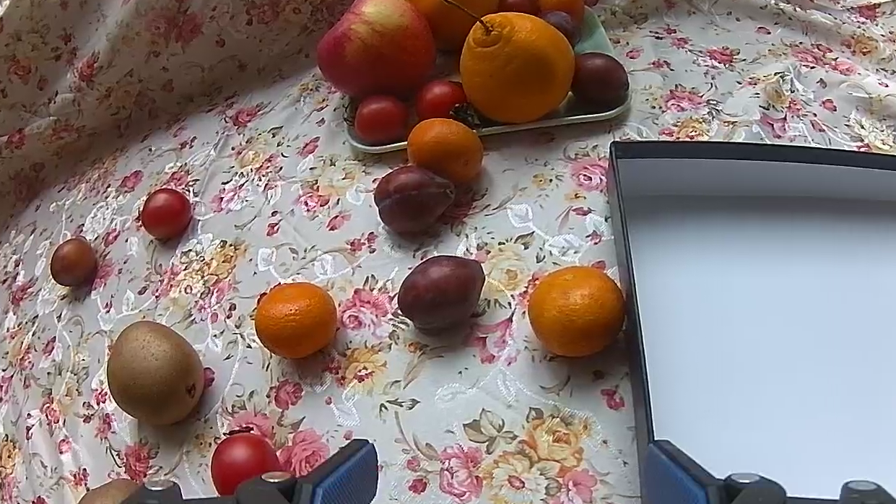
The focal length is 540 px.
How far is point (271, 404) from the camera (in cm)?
24.1
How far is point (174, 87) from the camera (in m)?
0.353
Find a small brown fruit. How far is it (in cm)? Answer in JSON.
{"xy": [74, 260], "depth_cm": 27.0}
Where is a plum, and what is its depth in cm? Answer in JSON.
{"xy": [440, 292], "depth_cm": 23.2}
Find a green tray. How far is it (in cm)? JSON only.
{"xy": [600, 106], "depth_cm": 30.9}
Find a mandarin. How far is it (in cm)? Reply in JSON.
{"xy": [443, 149], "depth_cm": 26.6}
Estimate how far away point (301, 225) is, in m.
0.290
